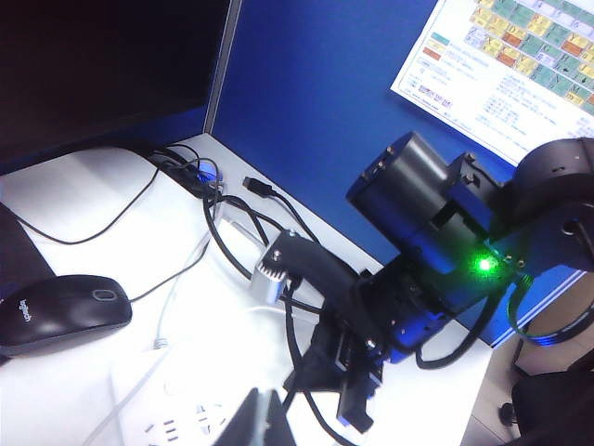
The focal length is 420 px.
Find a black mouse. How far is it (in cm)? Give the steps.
Pixel: (56, 311)
Edge pixels: (52, 277), (70, 348)
Size in the image = sqrt((70 - 52)^2 + (348 - 277)^2) = 73 px
Actual size ≈ 6.3 cm
Depth = focal length * actual size / size in the image = 420 * 6.3 / 73 = 36.2 cm
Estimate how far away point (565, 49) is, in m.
0.41
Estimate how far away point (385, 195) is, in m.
0.25
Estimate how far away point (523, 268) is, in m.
0.25
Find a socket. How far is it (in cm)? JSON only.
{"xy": [177, 419], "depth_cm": 32.9}
